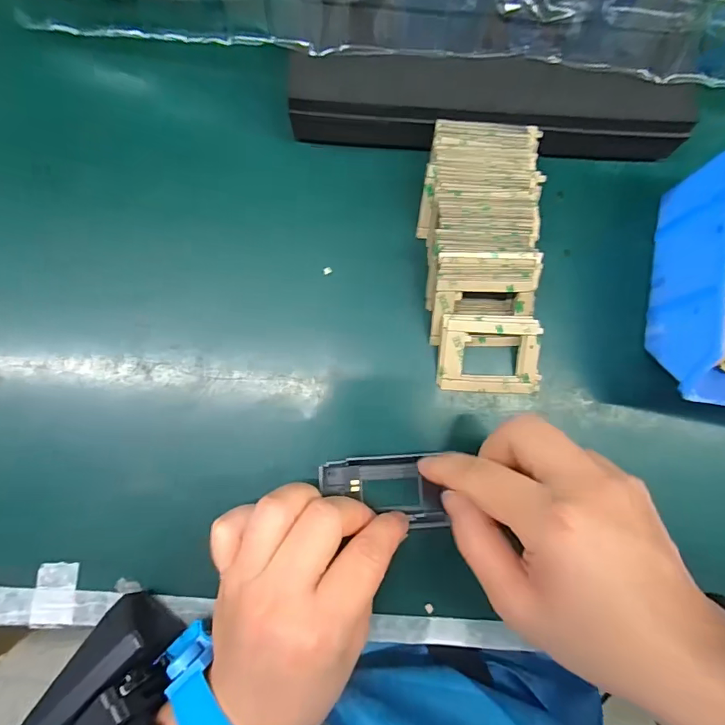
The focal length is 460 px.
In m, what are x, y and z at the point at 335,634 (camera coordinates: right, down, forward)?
(-0.011, 0.108, 0.183)

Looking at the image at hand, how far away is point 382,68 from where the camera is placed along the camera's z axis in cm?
24.4

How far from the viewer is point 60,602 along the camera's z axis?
23.9cm

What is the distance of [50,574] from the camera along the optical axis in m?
0.240

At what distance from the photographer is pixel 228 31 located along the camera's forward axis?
0.245 m

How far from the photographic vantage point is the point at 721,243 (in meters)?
0.212

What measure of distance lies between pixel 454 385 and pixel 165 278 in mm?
199

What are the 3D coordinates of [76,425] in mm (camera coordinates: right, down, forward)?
(-156, 35, 251)

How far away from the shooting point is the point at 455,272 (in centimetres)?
23.8

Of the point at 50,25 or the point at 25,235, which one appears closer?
the point at 50,25

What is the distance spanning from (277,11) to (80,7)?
11.0cm

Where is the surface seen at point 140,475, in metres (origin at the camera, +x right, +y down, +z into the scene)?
(-0.121, 0.061, 0.249)

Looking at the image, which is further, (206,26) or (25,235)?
(25,235)

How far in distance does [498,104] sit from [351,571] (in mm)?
253

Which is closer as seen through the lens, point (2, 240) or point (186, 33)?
point (186, 33)

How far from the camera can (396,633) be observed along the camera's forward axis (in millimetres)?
244

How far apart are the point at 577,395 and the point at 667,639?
124mm

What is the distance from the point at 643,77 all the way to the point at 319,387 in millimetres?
236

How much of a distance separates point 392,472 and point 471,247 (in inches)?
4.97

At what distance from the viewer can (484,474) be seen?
0.198m

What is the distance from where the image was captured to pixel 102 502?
0.812ft
